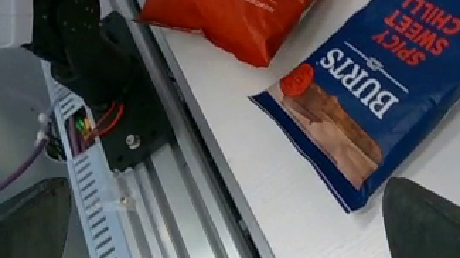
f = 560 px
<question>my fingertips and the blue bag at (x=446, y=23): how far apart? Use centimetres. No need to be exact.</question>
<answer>30</answer>
